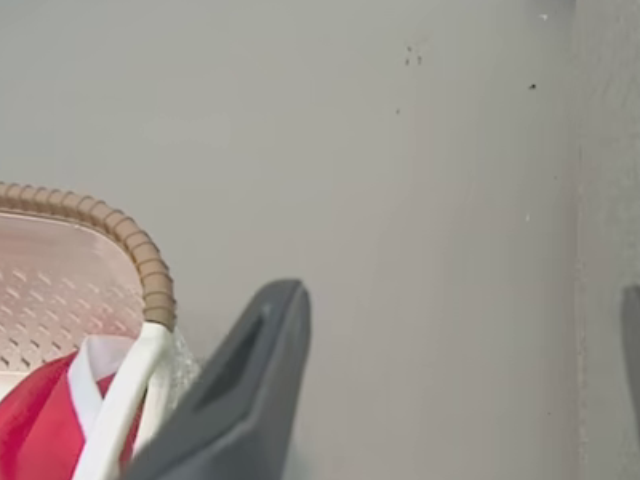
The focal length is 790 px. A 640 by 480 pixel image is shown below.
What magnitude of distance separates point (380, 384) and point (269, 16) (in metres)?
0.320

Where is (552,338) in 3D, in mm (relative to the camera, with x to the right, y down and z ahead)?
(127, 54, 418)

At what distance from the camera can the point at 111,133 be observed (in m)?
0.576

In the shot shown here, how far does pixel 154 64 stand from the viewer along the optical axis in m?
0.609

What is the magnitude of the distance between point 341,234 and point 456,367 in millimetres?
115

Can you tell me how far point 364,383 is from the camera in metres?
0.429

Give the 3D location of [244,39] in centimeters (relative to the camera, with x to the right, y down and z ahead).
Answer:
(-5.5, -15.1, 60.4)

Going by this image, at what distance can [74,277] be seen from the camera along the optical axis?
0.374 m

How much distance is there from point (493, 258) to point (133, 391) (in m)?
0.251

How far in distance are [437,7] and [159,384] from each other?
400 mm

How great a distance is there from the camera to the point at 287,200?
1.673ft

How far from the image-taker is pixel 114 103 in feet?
1.945

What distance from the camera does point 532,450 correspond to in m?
0.388

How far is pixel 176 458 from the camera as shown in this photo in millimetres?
82

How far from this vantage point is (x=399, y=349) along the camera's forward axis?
43.5 centimetres

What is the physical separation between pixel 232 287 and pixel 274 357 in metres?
0.389

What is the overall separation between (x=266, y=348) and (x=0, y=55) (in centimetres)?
62.4

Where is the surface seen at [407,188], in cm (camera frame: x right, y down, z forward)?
(5.6, -3.3, 49.5)
